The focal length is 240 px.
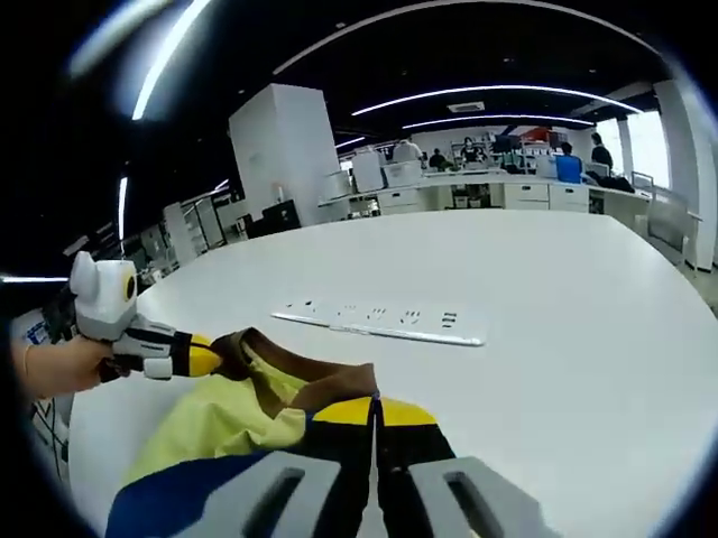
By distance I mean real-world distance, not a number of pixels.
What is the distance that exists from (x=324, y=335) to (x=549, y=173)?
2482 millimetres

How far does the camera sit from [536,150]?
381.8 cm

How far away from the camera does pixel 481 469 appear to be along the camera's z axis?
5.1 cm

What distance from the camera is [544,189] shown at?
1372mm

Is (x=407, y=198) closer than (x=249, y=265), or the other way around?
(x=249, y=265)

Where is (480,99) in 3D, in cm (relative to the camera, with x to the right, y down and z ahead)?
(243.3, -422.3, 354.9)

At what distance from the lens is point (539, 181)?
4.830ft

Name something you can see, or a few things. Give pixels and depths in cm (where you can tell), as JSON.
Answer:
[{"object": "garment", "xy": [218, 426]}, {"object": "strip", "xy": [388, 323], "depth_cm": 26.0}, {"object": "collar", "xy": [320, 388]}]

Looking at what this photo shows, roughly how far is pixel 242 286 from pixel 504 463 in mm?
567

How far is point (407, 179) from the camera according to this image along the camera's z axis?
1900mm

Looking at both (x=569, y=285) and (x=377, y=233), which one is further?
(x=377, y=233)

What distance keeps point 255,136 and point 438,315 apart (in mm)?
2999

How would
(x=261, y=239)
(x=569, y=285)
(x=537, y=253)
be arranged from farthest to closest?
(x=261, y=239) > (x=537, y=253) > (x=569, y=285)

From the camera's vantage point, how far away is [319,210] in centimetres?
250.7

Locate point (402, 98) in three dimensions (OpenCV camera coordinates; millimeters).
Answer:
(586, -3601, 3349)

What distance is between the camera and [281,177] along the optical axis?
223.0cm

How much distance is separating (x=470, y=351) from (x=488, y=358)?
1.9cm

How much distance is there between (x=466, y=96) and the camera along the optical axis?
11.616ft
